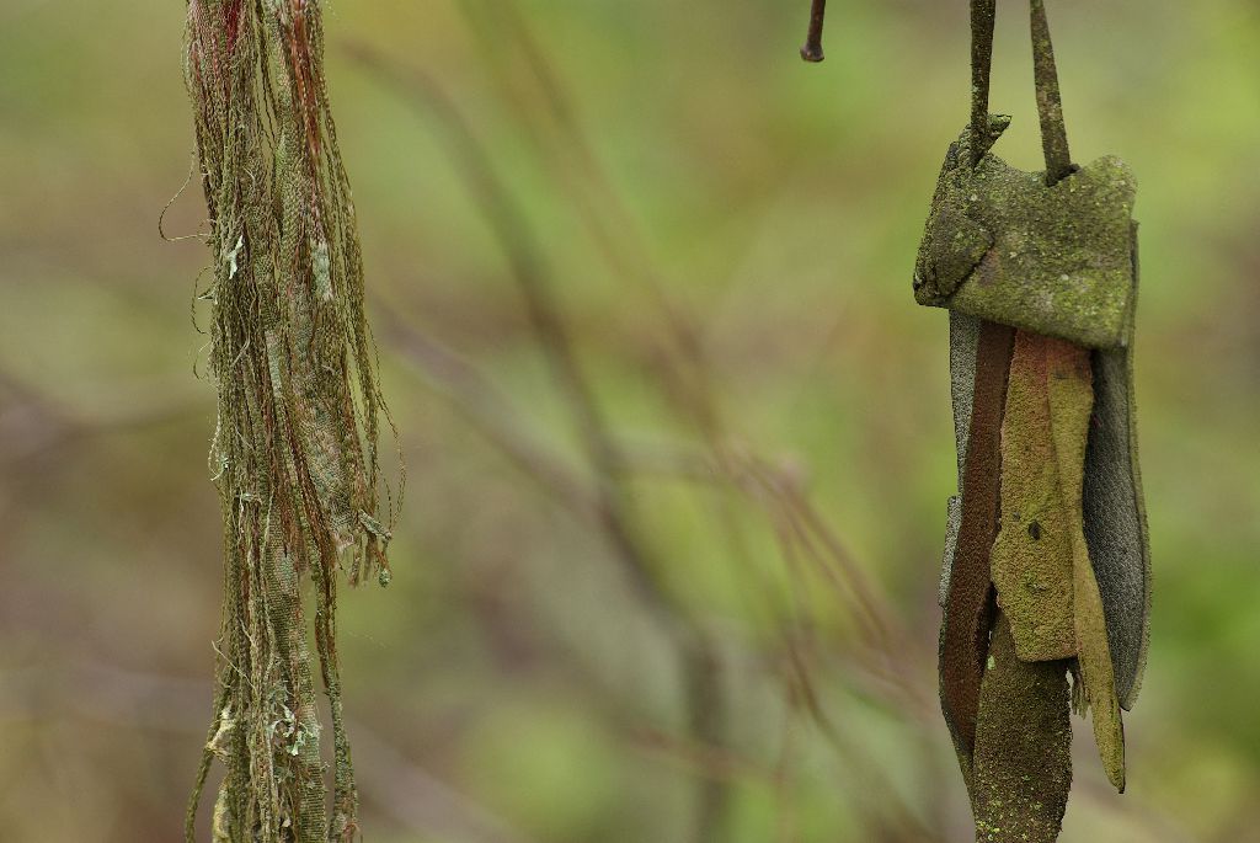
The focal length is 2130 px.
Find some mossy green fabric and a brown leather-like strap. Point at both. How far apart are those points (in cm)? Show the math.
Mossy green fabric: at (1085, 582), depth ≈ 47.1 cm
Brown leather-like strap: at (975, 542), depth ≈ 48.5 cm
Offset across the image ≈ 2.4 cm
Depth offset = 48.5 − 47.1 = 1.4 cm
Straight-line distance = √(offset across the image² + depth offset²) = √(2.4² + 1.4²) = 2.8 cm
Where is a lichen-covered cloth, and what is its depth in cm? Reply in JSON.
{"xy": [1036, 475], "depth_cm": 47.4}
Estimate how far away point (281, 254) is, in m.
0.50
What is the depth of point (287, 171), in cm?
49.1
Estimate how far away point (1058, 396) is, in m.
0.47
